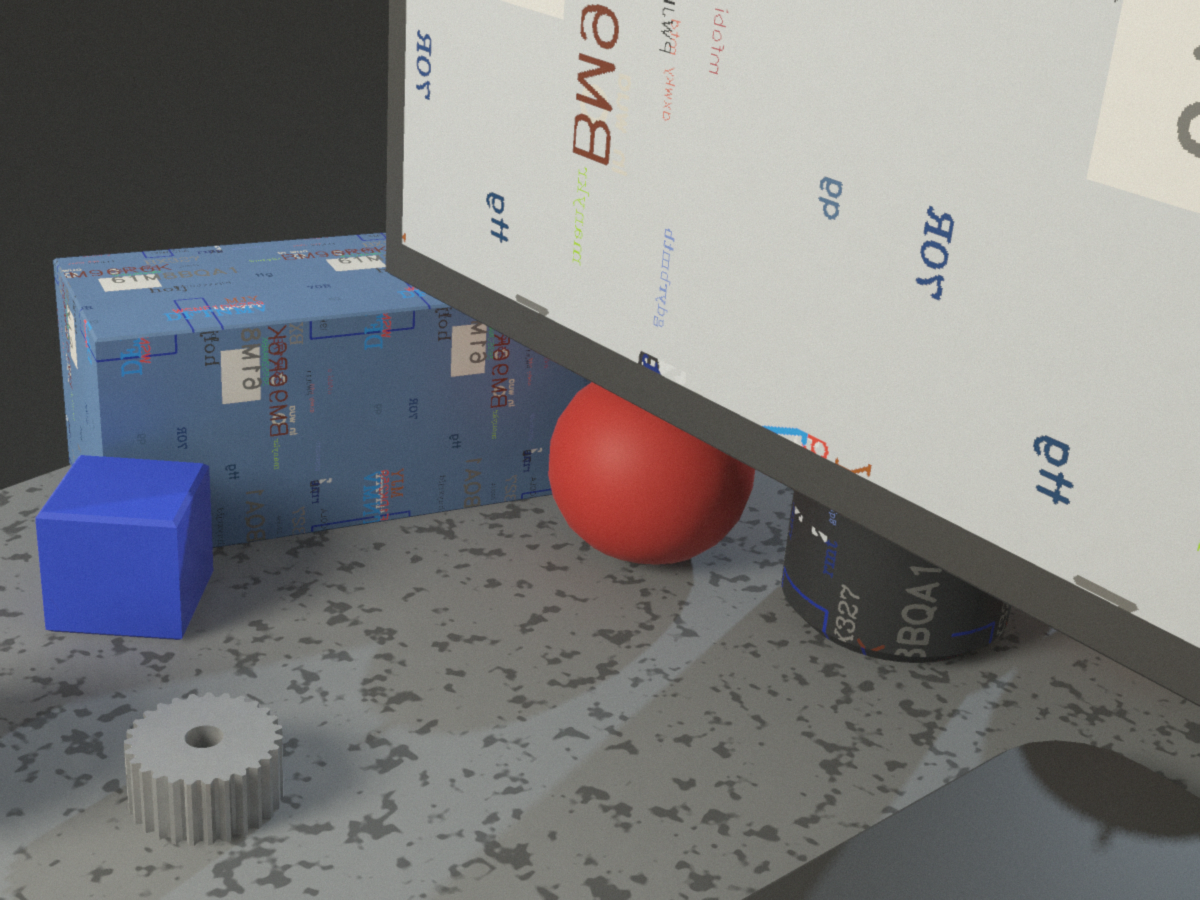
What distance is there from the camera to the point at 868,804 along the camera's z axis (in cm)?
40.2

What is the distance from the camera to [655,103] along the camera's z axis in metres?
0.361

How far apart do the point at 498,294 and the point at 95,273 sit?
0.483ft

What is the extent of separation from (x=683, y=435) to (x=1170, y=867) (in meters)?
0.178

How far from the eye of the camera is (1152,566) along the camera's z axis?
11.40 inches

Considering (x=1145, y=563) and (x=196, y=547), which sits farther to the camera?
(x=196, y=547)

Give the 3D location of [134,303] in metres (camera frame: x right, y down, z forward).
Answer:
(-0.138, -0.043, 0.475)

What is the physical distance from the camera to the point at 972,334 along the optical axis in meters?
0.308

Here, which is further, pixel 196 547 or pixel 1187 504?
pixel 196 547

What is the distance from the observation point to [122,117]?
3909 mm

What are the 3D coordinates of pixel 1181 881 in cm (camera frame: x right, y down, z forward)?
(13.3, 9.9, 36.8)

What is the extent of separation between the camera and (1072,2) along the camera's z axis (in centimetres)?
27.6

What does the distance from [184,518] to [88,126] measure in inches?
143.24

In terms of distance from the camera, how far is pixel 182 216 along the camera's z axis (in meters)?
3.262

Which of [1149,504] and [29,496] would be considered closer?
[1149,504]

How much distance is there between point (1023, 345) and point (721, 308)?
80 millimetres

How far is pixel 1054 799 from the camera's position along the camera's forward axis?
1.288 feet
